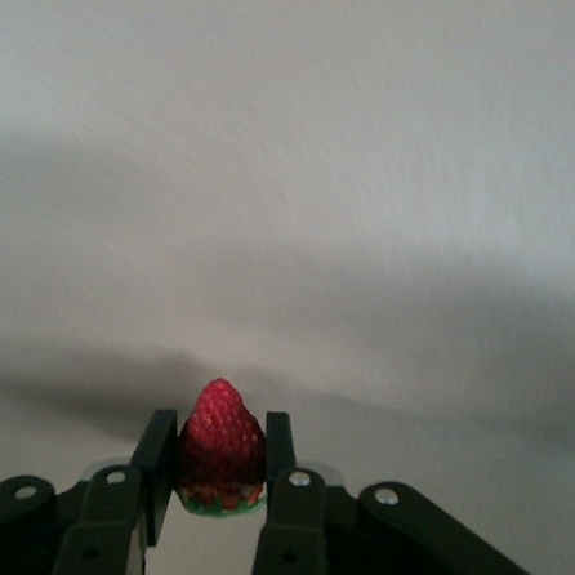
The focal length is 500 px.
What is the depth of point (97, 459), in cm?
19.0
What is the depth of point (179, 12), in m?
0.167
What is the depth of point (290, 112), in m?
0.176
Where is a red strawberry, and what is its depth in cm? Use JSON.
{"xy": [223, 438], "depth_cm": 14.6}
